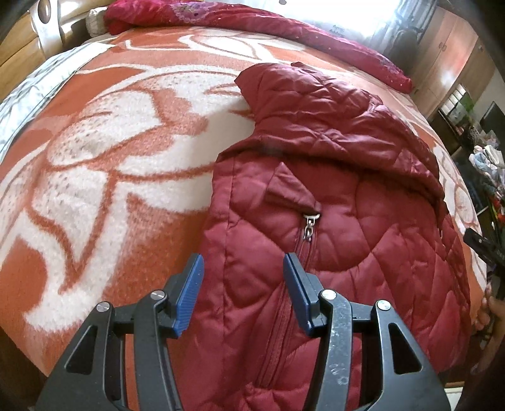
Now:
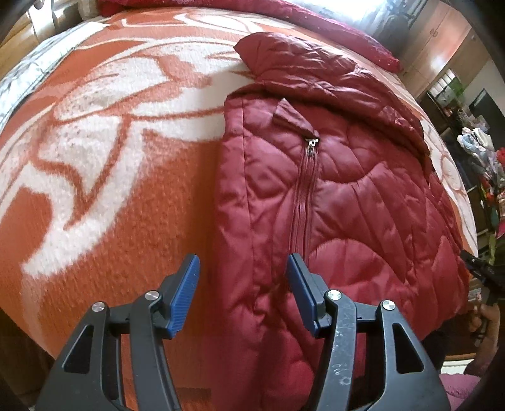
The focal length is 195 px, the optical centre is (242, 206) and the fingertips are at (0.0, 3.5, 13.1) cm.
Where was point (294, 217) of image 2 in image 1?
[276, 321]
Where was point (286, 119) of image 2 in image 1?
[281, 194]
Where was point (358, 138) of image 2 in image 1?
[367, 202]
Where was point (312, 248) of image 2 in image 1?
[291, 350]
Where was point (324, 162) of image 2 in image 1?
[322, 247]
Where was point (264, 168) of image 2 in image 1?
[246, 273]
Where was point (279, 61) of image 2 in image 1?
[282, 105]
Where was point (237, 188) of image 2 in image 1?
[213, 298]
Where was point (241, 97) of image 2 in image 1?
[234, 158]
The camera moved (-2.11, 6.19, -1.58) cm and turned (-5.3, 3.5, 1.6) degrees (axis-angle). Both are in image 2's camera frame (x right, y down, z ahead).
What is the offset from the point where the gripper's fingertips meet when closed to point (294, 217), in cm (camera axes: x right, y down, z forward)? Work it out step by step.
Same point in image 1: (276, 321)
Lens distortion: too large to triangulate
Depth ≈ 14.3 cm
Right of the camera = (x - centre x) * depth / focal length = (294 - 242) * 14.3 / 195 = 3.8 cm
Down from the camera = (y - centre y) * depth / focal length = (217 - 206) * 14.3 / 195 = 0.8 cm
Offset = (right, down, depth) - fingertips = (3.8, 0.8, 14.3) - (0.0, 3.5, 13.1) = (3.8, -2.7, 1.2) cm
Between the fingers? no
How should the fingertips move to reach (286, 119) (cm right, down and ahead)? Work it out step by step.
Same point in image 1: (281, 194)
Lens distortion: too large to triangulate
Depth ≈ 17.8 cm
Right of the camera ≈ 4.3 cm
Down from the camera ≈ -8.8 cm
Offset = (right, down, depth) - fingertips = (4.3, -8.8, 17.8) - (0.0, 3.5, 13.1) = (4.3, -12.3, 4.7) cm
Between the fingers? no
